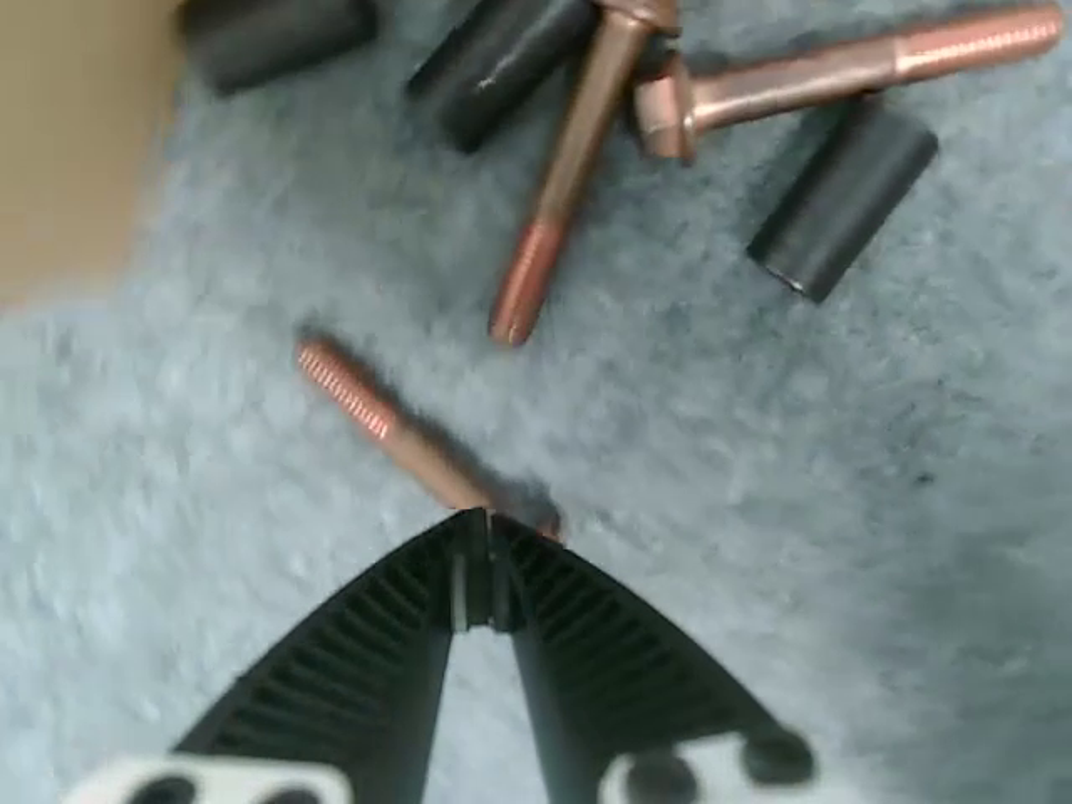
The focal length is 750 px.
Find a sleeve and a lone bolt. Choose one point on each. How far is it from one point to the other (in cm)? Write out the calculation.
Sleeve: at (845, 198), depth ≈ 13.6 cm
Lone bolt: at (391, 438), depth ≈ 16.8 cm
Gap across the image ≈ 9.8 cm
Depth gap = 16.8 - 13.6 = 3.2 cm
Distance = sqrt(gap across the image^2 + depth gap^2) = sqrt(9.8^2 + 3.2^2) = 10.3 cm
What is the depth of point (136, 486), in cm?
19.1
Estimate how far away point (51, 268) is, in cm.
14.2
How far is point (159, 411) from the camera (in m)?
0.18
